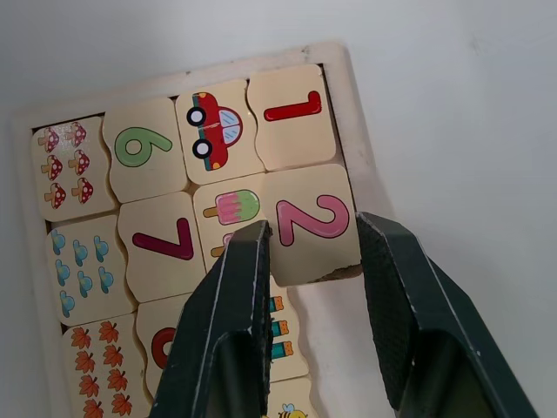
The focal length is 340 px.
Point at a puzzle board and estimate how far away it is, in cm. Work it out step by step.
Location: (197, 145)
Endpoints: (34, 267), (378, 183)
Size in the image = sqrt((378 - 34)**2 + (267 - 183)**2) = 354 px
Actual size ~ 13.0 cm
Depth = focal length * actual size / size in the image = 340 * 13.0 / 354 = 12.5 cm
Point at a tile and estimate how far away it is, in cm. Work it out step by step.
Location: (140, 131)
Endpoints: (134, 104), (151, 196)
Size in the image = sqrt((151 - 134)**2 + (196 - 104)**2) = 94 px
Actual size ~ 3.5 cm
Depth = focal length * actual size / size in the image = 340 * 3.5 / 94 = 12.7 cm
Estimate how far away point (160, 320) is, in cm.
11.9
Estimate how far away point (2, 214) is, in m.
0.128
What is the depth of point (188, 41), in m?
0.127
